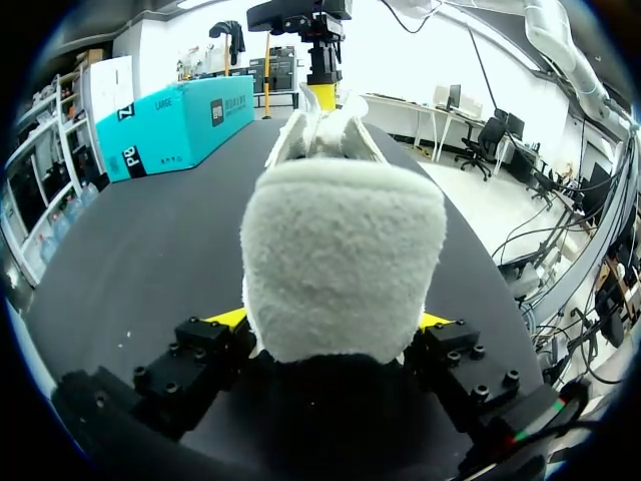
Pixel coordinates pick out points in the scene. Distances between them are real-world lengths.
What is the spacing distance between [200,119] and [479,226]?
1.99 metres

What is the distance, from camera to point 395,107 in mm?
2700

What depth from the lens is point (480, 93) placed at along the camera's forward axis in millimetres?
2359

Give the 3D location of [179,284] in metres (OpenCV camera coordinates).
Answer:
(-0.123, 0.042, 0.140)

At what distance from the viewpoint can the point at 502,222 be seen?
160.7 cm

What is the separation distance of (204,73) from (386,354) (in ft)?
11.28

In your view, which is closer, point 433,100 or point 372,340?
point 372,340

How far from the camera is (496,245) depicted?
135.0 cm

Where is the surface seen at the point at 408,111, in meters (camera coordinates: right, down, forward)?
(1.251, -1.900, 2.731)

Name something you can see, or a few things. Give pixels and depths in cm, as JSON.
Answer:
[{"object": "shoe", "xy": [341, 265], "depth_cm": 5.2}]

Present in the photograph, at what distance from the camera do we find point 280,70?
194.3 cm

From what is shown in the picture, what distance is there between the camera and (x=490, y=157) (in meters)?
2.22

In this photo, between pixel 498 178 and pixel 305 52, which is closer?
pixel 305 52

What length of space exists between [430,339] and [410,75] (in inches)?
137.78

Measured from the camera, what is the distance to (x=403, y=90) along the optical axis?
2.49 metres

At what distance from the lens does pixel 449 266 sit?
0.17 meters

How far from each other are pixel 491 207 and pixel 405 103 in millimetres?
1602

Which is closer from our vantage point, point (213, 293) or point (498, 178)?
point (213, 293)
